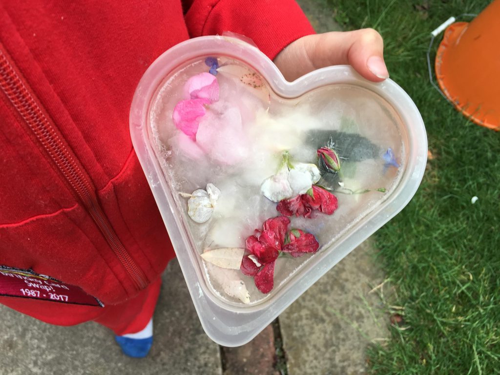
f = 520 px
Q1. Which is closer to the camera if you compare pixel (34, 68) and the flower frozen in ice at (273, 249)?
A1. pixel (34, 68)

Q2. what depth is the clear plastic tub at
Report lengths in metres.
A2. 0.245 metres

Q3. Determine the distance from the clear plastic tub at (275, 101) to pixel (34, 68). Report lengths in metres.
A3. 0.106 metres

